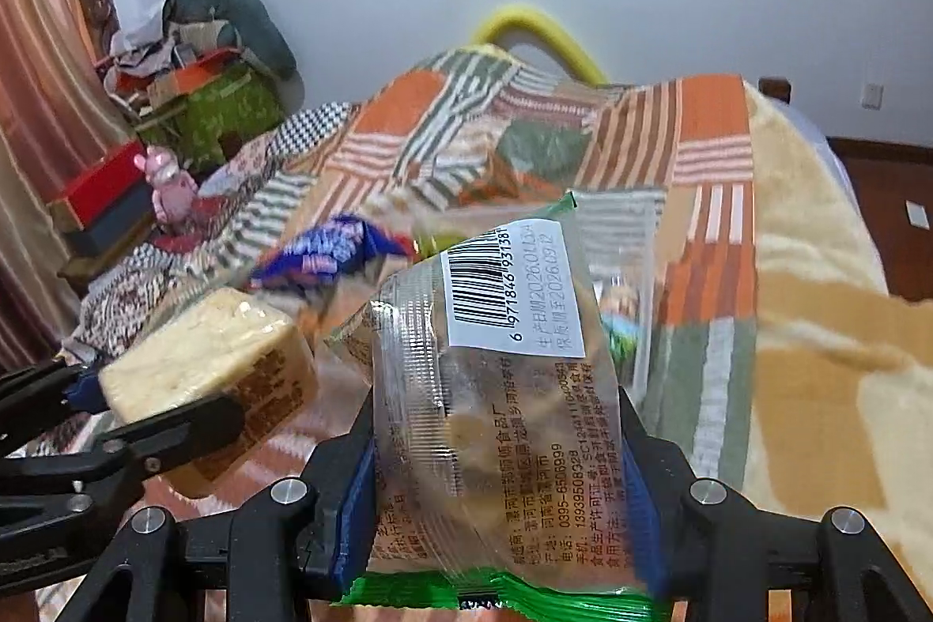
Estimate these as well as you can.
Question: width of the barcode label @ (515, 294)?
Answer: 2.7cm.

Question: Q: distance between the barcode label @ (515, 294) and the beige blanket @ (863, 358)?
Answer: 25.6cm.

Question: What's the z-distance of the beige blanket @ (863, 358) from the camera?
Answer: 22.9cm.

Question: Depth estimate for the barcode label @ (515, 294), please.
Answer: 10.1cm.

